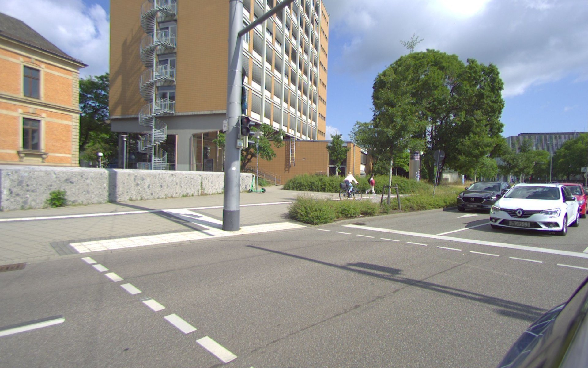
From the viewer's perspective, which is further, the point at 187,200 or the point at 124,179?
the point at 187,200

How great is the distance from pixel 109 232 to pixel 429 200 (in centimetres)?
1370

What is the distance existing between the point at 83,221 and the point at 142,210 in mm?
2445

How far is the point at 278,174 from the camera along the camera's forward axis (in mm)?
35162

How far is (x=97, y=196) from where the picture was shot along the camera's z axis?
12.5 metres

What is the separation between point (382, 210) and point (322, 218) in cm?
425

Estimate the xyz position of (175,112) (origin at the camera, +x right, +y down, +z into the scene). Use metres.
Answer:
(-13.06, -7.44, 34.68)

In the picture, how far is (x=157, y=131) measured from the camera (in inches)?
1350

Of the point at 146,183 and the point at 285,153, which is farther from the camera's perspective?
the point at 285,153

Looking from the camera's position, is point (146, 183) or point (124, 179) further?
point (146, 183)

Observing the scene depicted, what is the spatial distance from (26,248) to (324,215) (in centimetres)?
762

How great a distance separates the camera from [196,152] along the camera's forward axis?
35226mm

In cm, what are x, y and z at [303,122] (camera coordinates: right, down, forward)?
(252, -1038, 5660)

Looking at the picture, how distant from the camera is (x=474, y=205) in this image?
14469mm

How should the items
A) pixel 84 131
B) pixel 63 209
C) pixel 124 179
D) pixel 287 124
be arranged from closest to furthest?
pixel 63 209 < pixel 124 179 < pixel 287 124 < pixel 84 131

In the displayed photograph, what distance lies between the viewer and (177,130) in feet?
115

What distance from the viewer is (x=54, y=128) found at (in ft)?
88.3

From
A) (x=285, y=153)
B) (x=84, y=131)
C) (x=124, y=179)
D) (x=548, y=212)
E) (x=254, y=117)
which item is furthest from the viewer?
(x=84, y=131)

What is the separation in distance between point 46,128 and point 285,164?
22.4 m

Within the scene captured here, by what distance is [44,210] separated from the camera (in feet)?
34.1

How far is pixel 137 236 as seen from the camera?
7.42 m

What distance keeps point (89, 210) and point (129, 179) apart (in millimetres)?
3202

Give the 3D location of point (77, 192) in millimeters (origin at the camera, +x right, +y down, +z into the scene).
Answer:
(-8254, 452, 11791)
